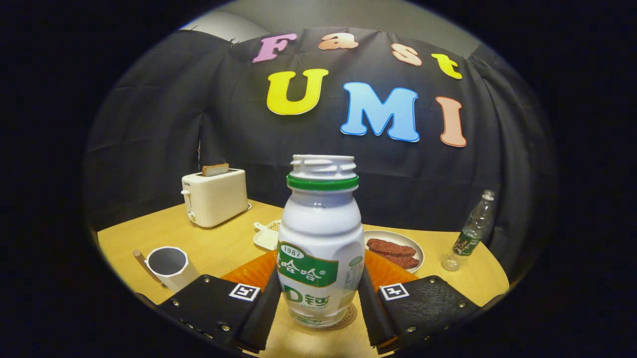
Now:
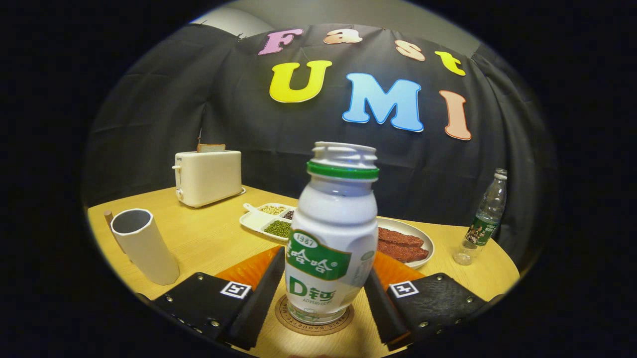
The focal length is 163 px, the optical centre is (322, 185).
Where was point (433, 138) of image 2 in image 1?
[429, 147]
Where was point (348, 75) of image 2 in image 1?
[345, 85]
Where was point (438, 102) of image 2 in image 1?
[434, 109]
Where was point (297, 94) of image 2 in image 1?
[295, 105]
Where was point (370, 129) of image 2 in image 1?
[368, 141]
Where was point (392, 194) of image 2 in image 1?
[390, 205]
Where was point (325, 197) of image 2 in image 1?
moved
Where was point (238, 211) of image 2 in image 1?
[249, 229]
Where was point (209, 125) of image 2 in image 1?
[208, 138]
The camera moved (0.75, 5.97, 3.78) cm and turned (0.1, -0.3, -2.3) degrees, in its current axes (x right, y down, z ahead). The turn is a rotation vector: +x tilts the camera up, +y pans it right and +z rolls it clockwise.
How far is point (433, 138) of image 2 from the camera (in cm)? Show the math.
Match in image 1: (429, 147)
Lens distortion: too large to triangulate
Estimated depth ~ 55.4 cm
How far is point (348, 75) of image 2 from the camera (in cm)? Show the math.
Match in image 1: (345, 85)
Lens distortion: too large to triangulate
Estimated depth ~ 60.2 cm
